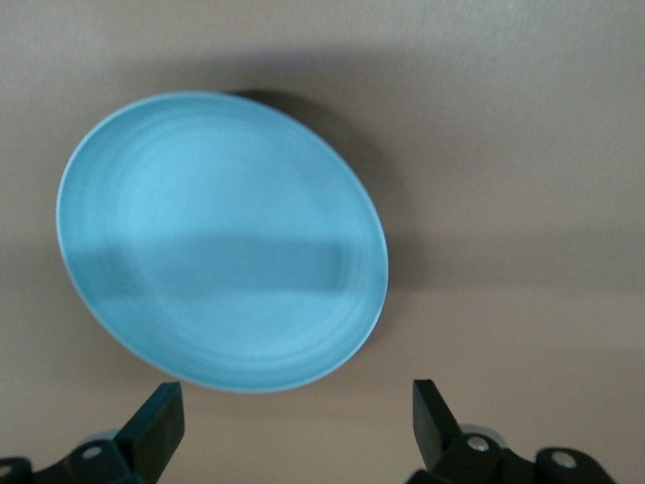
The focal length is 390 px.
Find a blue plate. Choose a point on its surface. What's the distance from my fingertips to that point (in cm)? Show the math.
Where the fingertips would meet: pixel (299, 385), depth: about 16.4 cm
Blue plate: pixel (223, 241), depth: about 24.6 cm
Forward = object depth - fingertip depth = 24.6 - 16.4 = 8.2 cm
Right of the fingertips: about -5.3 cm
Down from the fingertips: about -6.1 cm
Total distance = sqrt(forward^2 + right^2 + down^2) = sqrt(8.2^2 + (-5.3)^2 + (-6.1)^2) = 11.5 cm
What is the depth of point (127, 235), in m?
0.252
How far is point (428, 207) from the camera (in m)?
0.221
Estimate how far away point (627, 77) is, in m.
0.181
